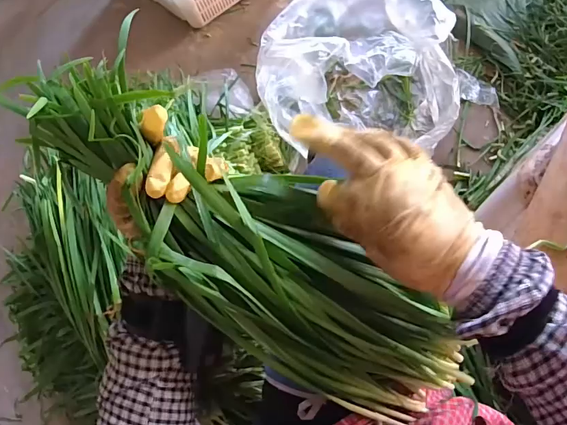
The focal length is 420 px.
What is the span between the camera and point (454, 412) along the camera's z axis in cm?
36.2

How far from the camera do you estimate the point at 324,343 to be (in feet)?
1.04

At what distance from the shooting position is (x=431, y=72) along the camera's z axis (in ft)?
3.22

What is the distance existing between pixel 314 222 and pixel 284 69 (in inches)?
24.07

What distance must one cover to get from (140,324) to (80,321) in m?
0.22

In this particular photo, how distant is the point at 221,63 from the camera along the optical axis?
3.903ft

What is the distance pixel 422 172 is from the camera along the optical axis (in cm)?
28.1

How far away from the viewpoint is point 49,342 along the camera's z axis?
1.907ft

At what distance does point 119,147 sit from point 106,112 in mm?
29

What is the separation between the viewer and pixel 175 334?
1.117ft

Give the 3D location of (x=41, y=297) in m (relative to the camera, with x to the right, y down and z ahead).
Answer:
(-0.395, 0.129, 0.590)

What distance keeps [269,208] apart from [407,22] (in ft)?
2.82

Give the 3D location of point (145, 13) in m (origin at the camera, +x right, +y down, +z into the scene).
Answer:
(-0.517, -0.750, 1.387)

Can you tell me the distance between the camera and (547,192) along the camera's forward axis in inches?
18.83

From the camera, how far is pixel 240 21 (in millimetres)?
1211

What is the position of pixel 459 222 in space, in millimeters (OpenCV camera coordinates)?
(121, 5, 271)
